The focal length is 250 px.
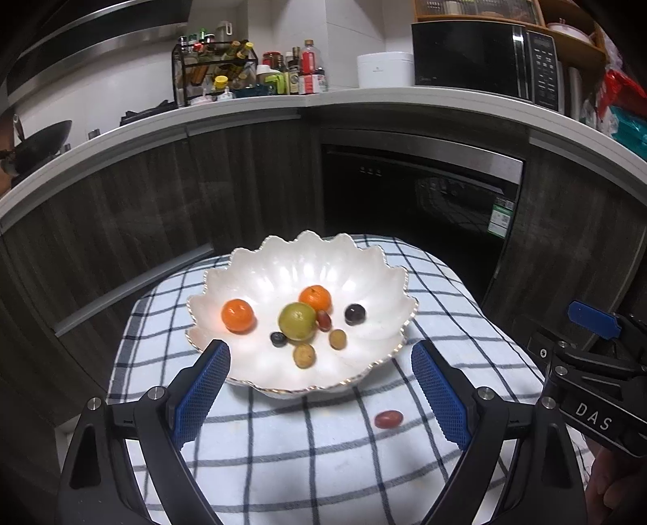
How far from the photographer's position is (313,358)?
27.3 centimetres

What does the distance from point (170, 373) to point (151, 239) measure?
42.5 cm

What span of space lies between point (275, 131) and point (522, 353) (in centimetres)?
78.1

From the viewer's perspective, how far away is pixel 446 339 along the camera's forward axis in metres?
0.294

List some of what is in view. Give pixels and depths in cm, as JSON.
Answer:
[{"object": "loose red grape tomato", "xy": [388, 419], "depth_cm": 21.0}, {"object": "small oblong red grape tomato", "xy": [324, 319], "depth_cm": 31.0}, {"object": "small dark blueberry", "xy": [278, 338], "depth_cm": 29.9}, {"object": "round yellow-green fruit", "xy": [297, 321], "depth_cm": 28.8}, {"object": "dark purple round cherry", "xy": [355, 314], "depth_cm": 31.9}]

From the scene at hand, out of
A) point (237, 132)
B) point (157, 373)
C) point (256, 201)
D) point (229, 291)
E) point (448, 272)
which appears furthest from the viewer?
point (256, 201)

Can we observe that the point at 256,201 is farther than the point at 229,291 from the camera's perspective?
Yes

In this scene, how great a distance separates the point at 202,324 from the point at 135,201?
0.429 m

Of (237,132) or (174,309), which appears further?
(237,132)

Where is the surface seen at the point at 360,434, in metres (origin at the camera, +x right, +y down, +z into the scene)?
(0.042, 0.161, 0.211)

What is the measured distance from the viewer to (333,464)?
0.612 feet

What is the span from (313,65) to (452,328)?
0.897 m

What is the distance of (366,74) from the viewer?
26.29 inches

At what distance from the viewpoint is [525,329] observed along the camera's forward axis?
17.33 inches

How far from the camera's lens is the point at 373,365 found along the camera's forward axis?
221 millimetres

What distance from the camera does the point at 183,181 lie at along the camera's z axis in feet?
1.760

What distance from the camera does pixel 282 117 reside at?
2.062 ft

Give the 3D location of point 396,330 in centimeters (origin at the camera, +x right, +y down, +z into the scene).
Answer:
(8.7, 6.2, 26.6)
